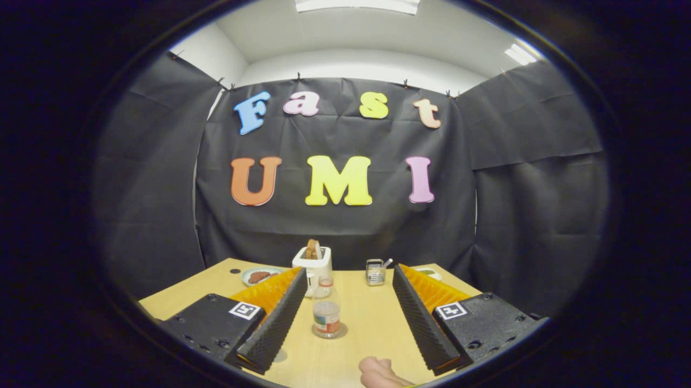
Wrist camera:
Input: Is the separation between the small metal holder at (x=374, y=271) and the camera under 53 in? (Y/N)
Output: Y
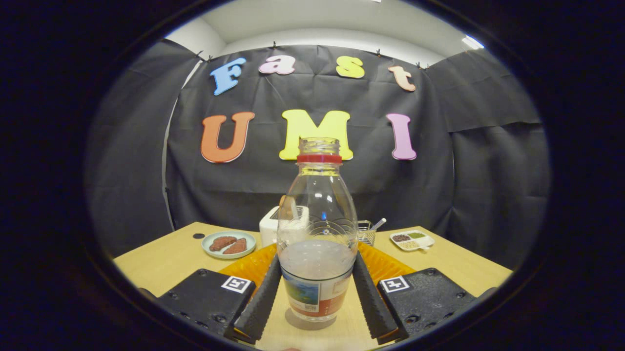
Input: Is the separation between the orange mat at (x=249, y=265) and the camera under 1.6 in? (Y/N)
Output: N
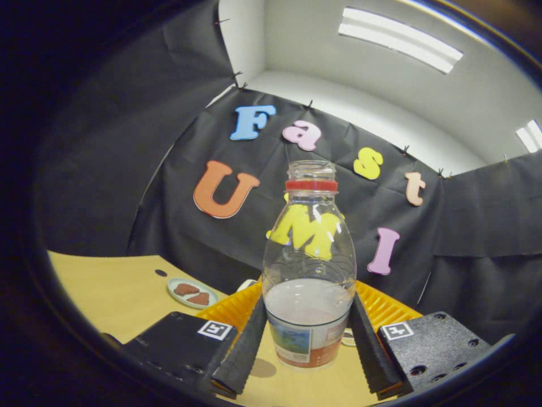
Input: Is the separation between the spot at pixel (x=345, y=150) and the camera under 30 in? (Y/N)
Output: N
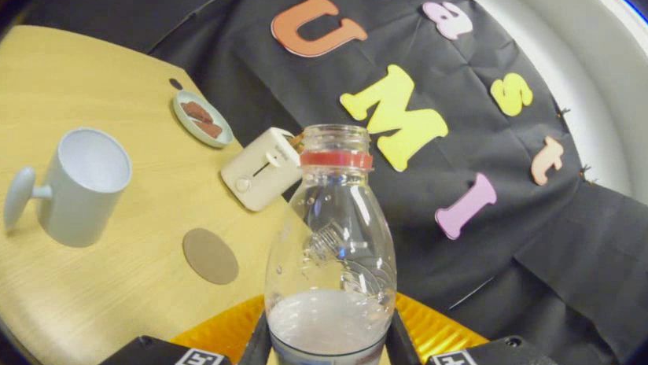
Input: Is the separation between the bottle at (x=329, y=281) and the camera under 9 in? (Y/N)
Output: Y
